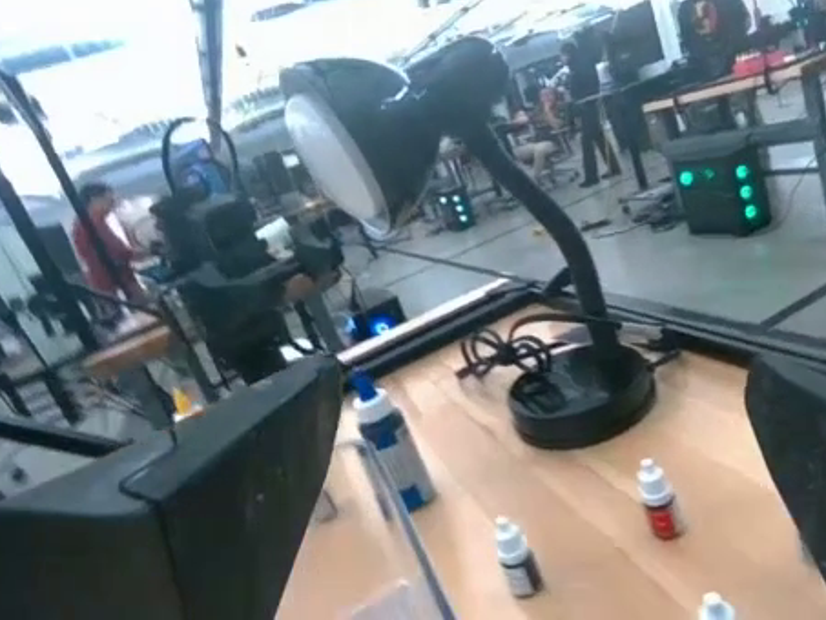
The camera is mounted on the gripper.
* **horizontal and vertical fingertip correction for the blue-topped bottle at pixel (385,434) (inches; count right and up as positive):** [-4, -8]
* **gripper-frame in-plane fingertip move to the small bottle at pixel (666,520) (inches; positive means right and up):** [3, -7]
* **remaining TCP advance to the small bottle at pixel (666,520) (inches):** 7
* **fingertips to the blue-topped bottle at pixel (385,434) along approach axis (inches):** 11
